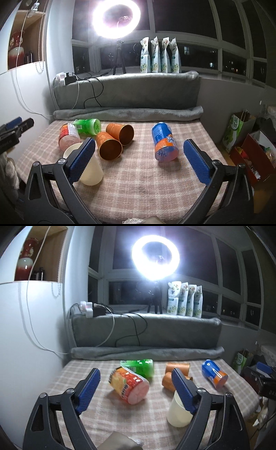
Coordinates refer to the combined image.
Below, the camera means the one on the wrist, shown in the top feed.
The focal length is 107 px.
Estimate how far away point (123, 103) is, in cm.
49.3
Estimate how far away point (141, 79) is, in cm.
44.1
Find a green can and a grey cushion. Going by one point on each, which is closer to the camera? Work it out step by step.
Green can: pixel (87, 126), depth ≈ 35.9 cm
Grey cushion: pixel (127, 93), depth ≈ 47.1 cm
Comparison: 35.9 < 47.1
Answer: green can
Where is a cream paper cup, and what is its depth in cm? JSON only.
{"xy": [91, 170], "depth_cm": 18.0}
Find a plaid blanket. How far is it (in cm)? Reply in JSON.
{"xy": [147, 181], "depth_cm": 20.9}
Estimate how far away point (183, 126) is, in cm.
39.8
